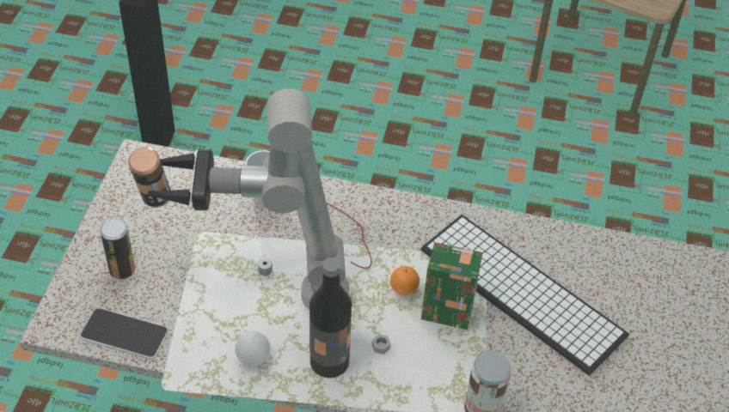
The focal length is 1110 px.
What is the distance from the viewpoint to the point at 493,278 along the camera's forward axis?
88.55 inches

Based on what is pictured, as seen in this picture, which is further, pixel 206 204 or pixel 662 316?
pixel 662 316

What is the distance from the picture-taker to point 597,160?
3.78 metres

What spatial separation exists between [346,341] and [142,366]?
399 mm

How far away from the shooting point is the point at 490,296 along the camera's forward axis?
87.36 inches

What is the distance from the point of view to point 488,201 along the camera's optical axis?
3.64 metres

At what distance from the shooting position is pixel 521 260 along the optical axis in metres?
2.28

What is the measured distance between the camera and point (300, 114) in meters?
1.81

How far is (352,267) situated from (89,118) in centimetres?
186.6

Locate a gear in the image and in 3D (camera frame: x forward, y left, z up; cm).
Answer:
[265,266], at (223.7, 20.0, -12.2)

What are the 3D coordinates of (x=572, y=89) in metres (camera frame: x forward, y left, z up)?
(4.015, -0.752, 0.422)

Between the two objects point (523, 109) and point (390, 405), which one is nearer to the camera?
point (390, 405)

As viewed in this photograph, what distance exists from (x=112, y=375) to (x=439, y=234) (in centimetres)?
128.4

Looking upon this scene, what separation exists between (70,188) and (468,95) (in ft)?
4.66

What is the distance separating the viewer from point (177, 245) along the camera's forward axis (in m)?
2.30

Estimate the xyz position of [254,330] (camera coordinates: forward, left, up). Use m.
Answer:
(2.099, 0.208, -0.237)

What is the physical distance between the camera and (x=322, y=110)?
3900mm

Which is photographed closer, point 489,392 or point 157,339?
point 489,392

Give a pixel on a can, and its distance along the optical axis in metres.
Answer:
(149, 175), 1.864 metres
